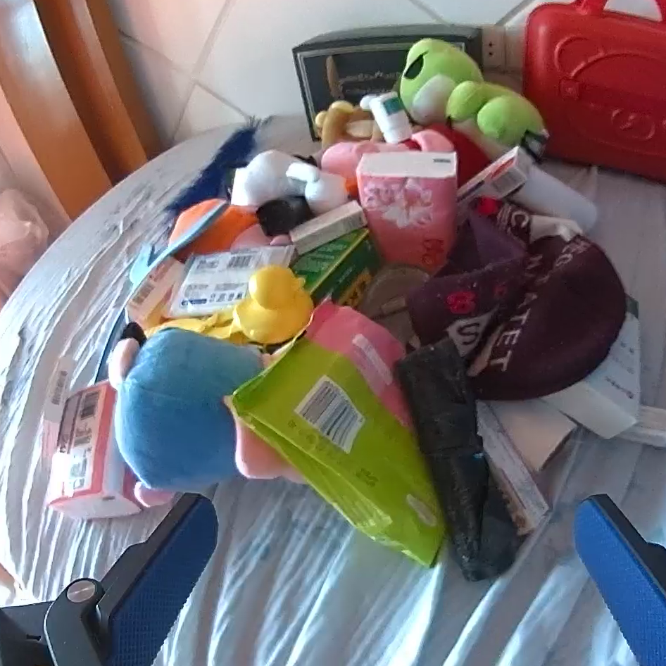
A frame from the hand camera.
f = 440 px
Input: Direction check: does moving the pink tissue pack to the red case at pixel (629, 87) mean going left or right in the image?
Output: right
Input: To place the black pouch at the pink tissue pack, would a person move it down or up in the picture?
Output: up
Input: For the red case at pixel (629, 87), the stationary target, which direction must the green packet be moved horizontally in the image?
Output: right
Input: Getting the green frog plush to the green packet means moving it which way on screen, right or left?
Output: left
Input: The maroon cap at pixel (531, 319) is staying where it is; to get the red case at pixel (629, 87) there, must it go farther from the camera or closer to it?
Output: closer
